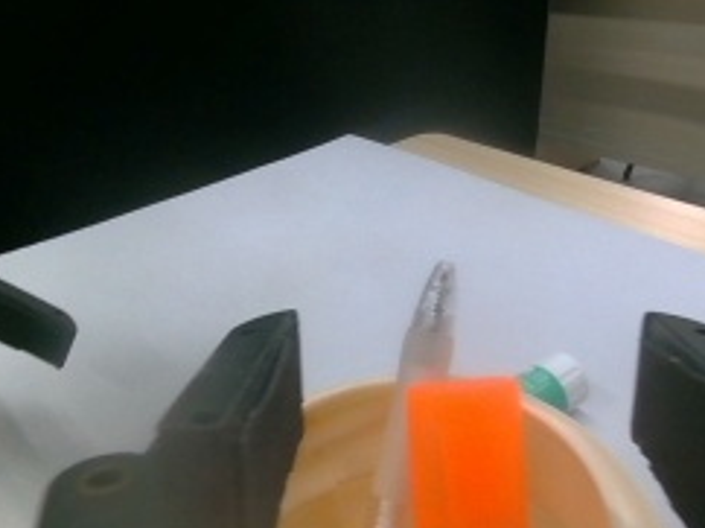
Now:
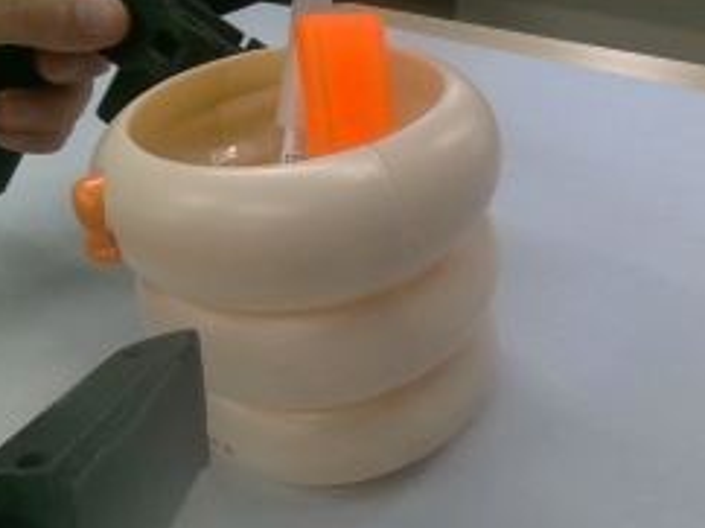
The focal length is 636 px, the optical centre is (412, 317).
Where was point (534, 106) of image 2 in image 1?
[648, 308]
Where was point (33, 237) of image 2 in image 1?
[91, 448]
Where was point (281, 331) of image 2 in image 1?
out of view
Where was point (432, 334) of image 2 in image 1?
out of view
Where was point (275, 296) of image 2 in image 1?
out of view
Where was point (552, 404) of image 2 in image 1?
out of view
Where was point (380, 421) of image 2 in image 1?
out of view
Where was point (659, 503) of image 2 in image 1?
out of view
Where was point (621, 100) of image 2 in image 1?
out of view
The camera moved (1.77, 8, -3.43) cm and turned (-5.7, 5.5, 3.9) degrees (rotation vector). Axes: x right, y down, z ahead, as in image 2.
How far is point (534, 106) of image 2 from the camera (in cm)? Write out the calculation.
In image 1: (648, 308)
Lens distortion: small
Corrected for the turn = (648, 308) rotated by (5.7, -5.5, -3.9) degrees = (579, 232)
Disparity in y = 232 - 106 = 126 px
Pixels from centre = 232 - 317 = -85 px
Depth = (focal length * move down - pixels from centre * move ahead) / disparity = (636 * 8 - (-85) * (-3.43)) / 126 = (5088 - 291.55) / 126 = 4796.45 / 126 = 38.1 cm
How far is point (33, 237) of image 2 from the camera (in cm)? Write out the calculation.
In image 1: (91, 448)
Lens distortion: small
Corrected for the turn = (91, 448) rotated by (5.7, -5.5, -3.9) degrees = (25, 413)
Disparity in y = 413 - 237 = 176 px
Pixels from centre = 413 - 317 = 96 px
Depth = (focal length * move down - pixels from centre * move ahead) / disparity = (636 * 8 - 96 * (-3.43)) / 176 = (5088 - (-329.28)) / 176 = 5417.28 / 176 = 30.8 cm
